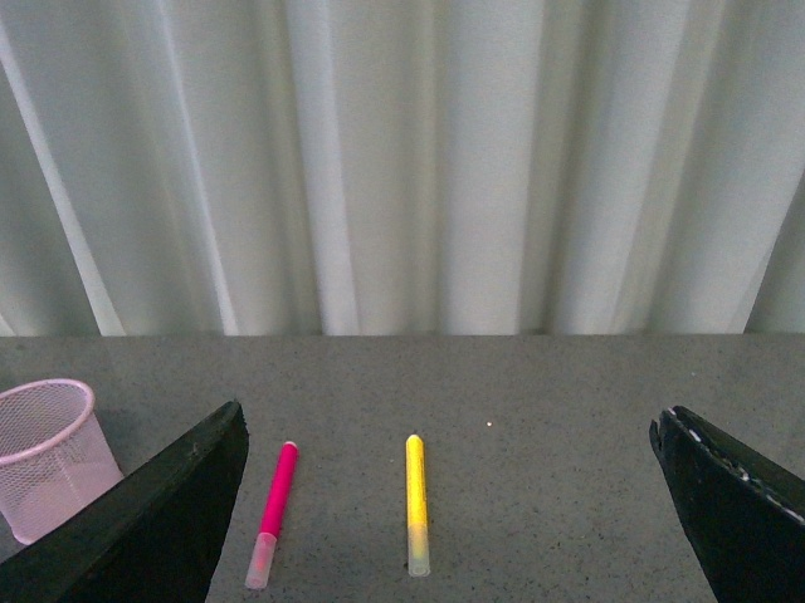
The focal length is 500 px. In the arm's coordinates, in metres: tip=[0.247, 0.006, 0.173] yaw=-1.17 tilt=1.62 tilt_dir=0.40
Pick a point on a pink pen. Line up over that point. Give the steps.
Pink pen: pixel (286, 464)
Where the gripper would land: below the picture
Gap right in the picture: about -0.118 m
Gap up in the picture: about 0.251 m
Picture right, in the arm's axes = (cos(yaw), sin(yaw)) = (cos(-1.17), sin(-1.17)) = (0.390, -0.921)
Picture up, in the arm's axes = (-sin(yaw), cos(yaw)) = (0.921, 0.390)
Move = gap right * picture right + gap up * picture up = -0.118 * (0.390, -0.921) + 0.251 * (0.921, 0.390) = (0.185, 0.207) m
Goal = tip + move = (0.247, 0.006) + (0.185, 0.207) = (0.432, 0.213) m
Distance to move = sqrt(0.185^2 + 0.207^2) = 0.278 m
Lined up before the move (within 0.02 m)? 0.278 >= 0.02, so no
